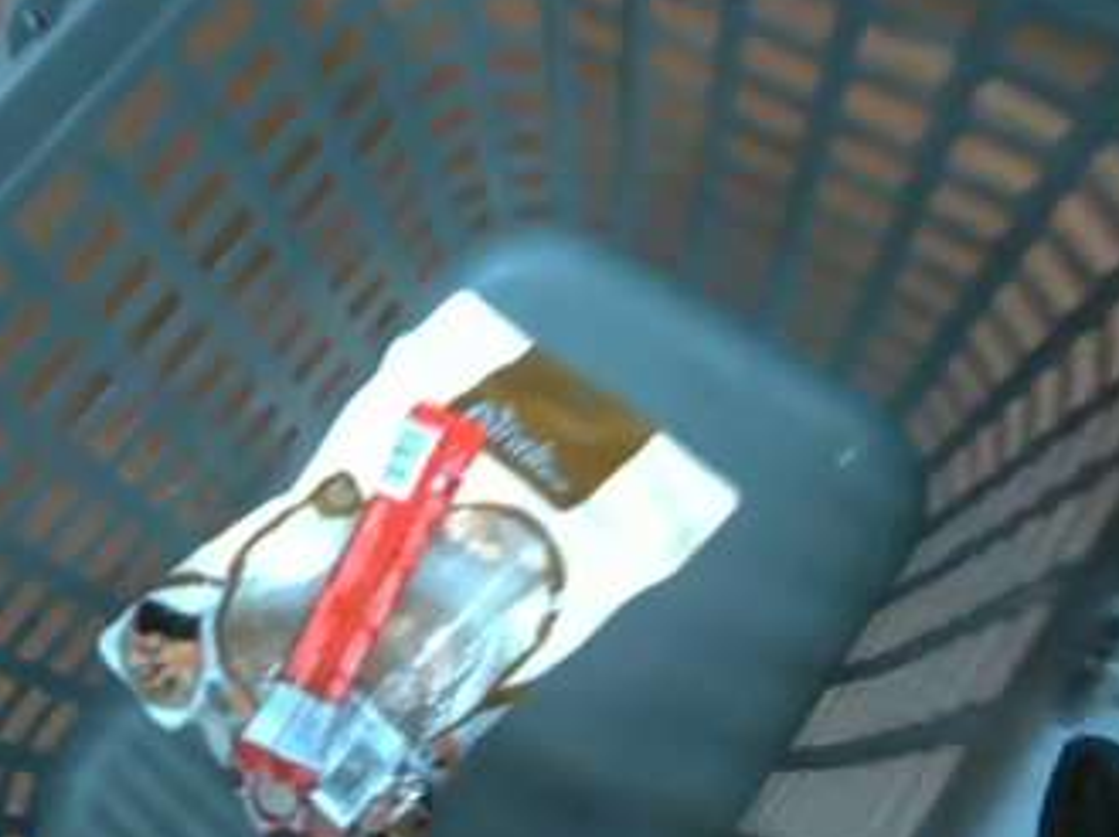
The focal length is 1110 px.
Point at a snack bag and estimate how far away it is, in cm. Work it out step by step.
Position in the image: (494, 505)
Endpoints: (232, 776), (590, 384)
Size in the image = √((590 − 232)² + (776 − 384)²) = 531 px
True size ≈ 21.6 cm
Depth = focal length × true size / size in the image = 1110 × 21.6 / 531 = 45.2 cm
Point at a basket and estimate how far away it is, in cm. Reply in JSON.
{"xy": [926, 120], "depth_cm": 31.6}
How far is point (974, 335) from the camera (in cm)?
36.7
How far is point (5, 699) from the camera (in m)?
0.409
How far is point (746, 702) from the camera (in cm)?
42.4
